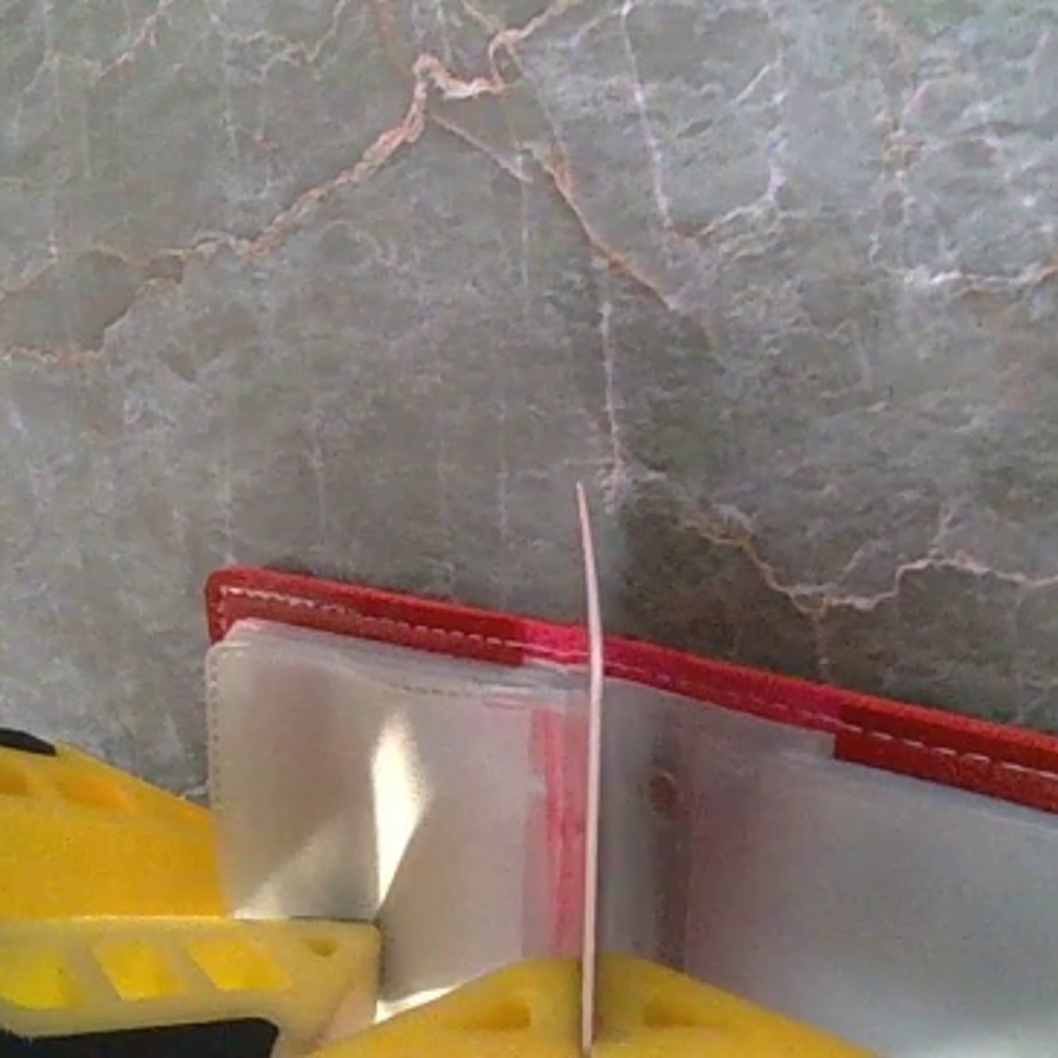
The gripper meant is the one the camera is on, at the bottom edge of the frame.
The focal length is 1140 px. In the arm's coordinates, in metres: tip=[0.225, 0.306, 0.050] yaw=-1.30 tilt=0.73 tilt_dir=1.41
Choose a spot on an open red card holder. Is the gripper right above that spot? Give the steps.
Open red card holder: at (1044, 914)
Spot straight below the gripper: (759, 903)
Offset right in the picture ≈ 0.028 m
Offset up in the picture ≈ 0.007 m
Picture right, in the arm's axes = (cos(yaw), sin(yaw)) = (cos(-1.30), sin(-1.30)) = (0.267, -0.964)
Picture up, in the arm's axes = (-sin(yaw), cos(yaw)) = (0.964, 0.267)
Move = offset right × picture right + offset up × picture up = 0.028 × (0.267, -0.964) + 0.007 × (0.964, 0.267) = (0.014, -0.025) m
Target = tip + move = (0.225, 0.306) + (0.014, -0.025) = (0.239, 0.281) m
Distance to move = √(0.014² + (-0.025)²) = 0.029 m
Lined up (within 0.02 m)? 0.029 ≥ 0.02, so no
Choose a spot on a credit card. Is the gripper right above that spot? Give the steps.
Credit card: at (592, 769)
Spot straight below the gripper: (759, 903)
Offset right in the picture ≈ -0.017 m
Offset up in the picture ≈ 0.012 m
Picture right, in the arm's axes = (cos(yaw), sin(yaw)) = (cos(-1.30), sin(-1.30)) = (0.267, -0.964)
Picture up, in the arm's axes = (-sin(yaw), cos(yaw)) = (0.964, 0.267)
Move = offset right × picture right + offset up × picture up = -0.017 × (0.267, -0.964) + 0.012 × (0.964, 0.267) = (0.007, 0.020) m
Target = tip + move = (0.225, 0.306) + (0.007, 0.020) = (0.232, 0.326) m
Distance to move = √(0.007² + 0.020²) = 0.021 m
Lined up (within 0.02 m)? 0.021 ≥ 0.02, so no
